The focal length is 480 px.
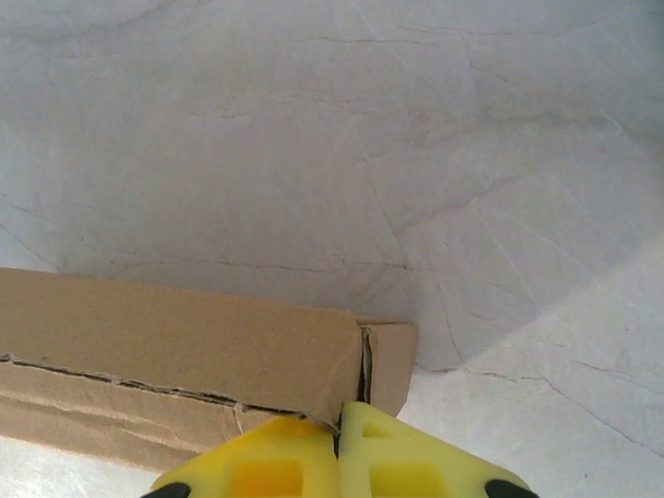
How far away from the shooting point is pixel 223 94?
10.30 inches

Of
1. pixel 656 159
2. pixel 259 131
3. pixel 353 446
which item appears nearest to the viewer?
pixel 353 446

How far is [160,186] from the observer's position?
27.2 centimetres

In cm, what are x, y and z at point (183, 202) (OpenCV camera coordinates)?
(-8.4, -2.6, 26.8)

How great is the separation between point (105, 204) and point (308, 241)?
0.422 feet

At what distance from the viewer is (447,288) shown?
0.233 m

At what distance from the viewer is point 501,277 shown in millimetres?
226

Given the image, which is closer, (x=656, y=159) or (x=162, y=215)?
(x=656, y=159)

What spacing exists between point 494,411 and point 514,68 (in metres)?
0.163

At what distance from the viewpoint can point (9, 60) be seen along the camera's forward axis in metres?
0.299

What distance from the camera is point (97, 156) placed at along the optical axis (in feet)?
0.927

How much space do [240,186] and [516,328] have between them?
0.518ft

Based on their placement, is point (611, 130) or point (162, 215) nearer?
point (611, 130)

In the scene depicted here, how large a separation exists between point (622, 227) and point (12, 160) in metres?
0.347

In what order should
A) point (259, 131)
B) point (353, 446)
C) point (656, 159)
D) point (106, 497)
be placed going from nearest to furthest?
point (353, 446) → point (656, 159) → point (259, 131) → point (106, 497)

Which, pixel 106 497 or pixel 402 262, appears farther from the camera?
pixel 106 497

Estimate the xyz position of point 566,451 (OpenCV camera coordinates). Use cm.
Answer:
(10.9, 9.4, 22.0)

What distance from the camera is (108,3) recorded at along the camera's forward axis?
0.280 m

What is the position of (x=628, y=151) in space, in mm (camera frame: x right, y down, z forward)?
(132, -44, 213)

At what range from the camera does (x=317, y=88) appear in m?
0.248

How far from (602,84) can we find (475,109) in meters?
0.056

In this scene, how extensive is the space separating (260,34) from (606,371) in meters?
0.239

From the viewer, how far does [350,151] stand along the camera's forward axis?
0.801 ft
